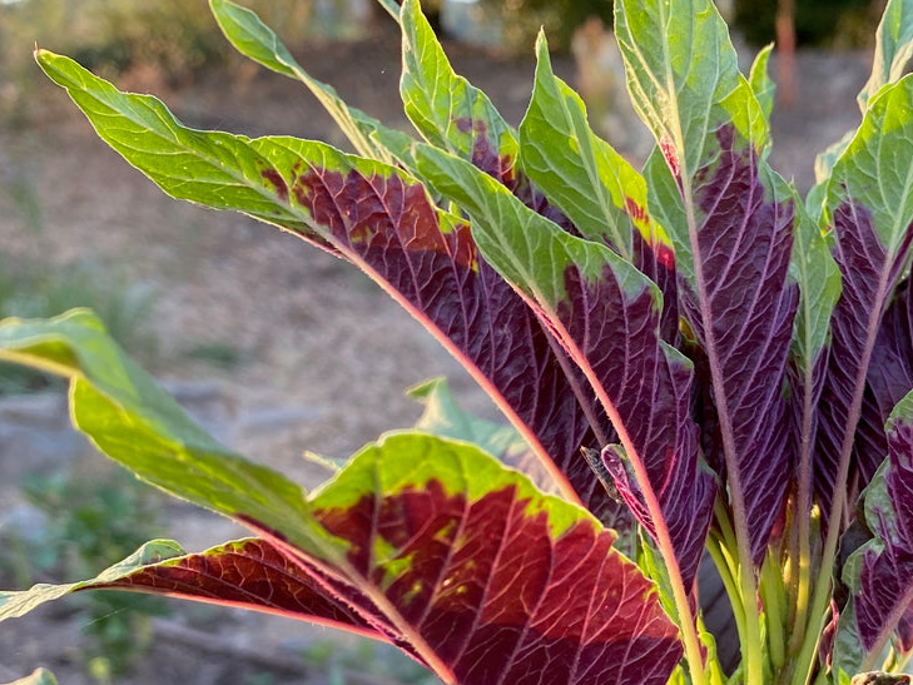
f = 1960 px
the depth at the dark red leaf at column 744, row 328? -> ~478 millimeters
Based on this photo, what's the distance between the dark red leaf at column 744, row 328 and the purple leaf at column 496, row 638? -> ~111 millimeters
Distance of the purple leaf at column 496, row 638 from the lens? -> ~417 millimeters
